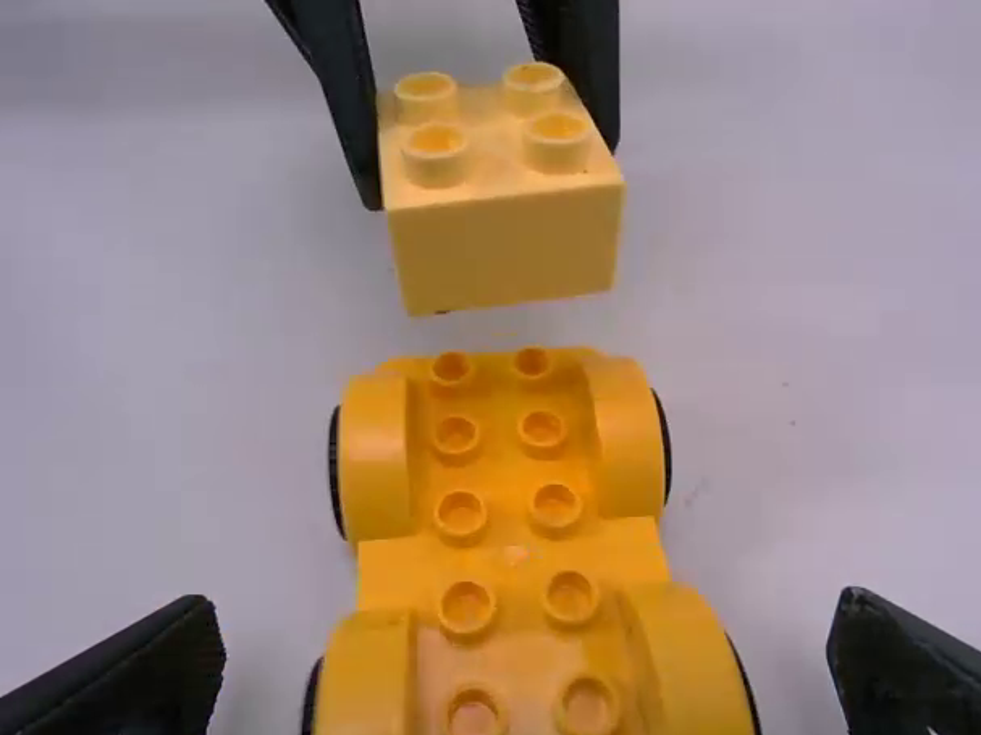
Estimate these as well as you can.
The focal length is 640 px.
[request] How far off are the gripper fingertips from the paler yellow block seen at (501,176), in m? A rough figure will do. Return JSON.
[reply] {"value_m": 0.07}
